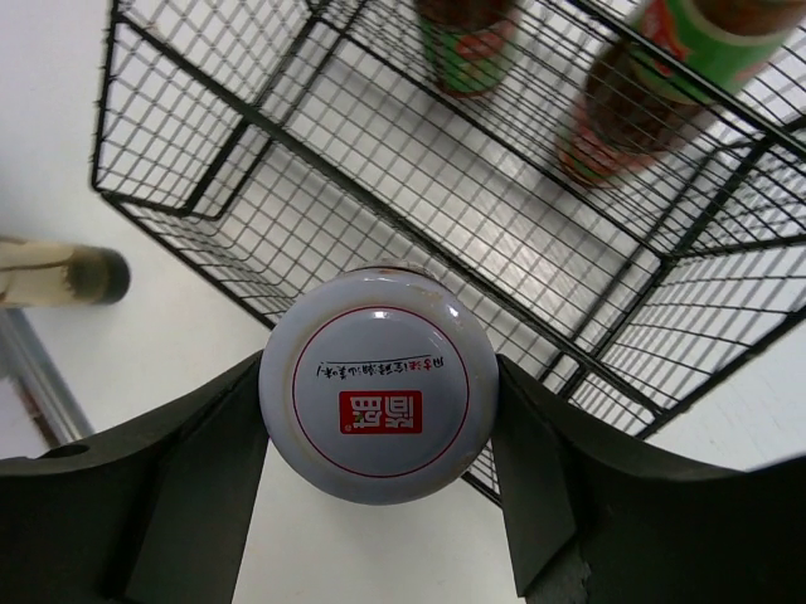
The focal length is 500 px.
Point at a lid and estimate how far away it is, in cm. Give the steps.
Position in the image: (379, 370)
Opposite edges: (277, 448), (480, 327)
Apparent size = √((480 − 277)² + (448 − 327)²) = 236 px
Physical size ≈ 6.0 cm
Distance from the camera = focal length × physical size / apparent size = 500 × 6.0 / 236 = 12.7 cm
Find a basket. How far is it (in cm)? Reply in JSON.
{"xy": [281, 139], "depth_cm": 18.6}
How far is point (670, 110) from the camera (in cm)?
16.2
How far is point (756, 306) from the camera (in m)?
0.300
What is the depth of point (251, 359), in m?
0.135
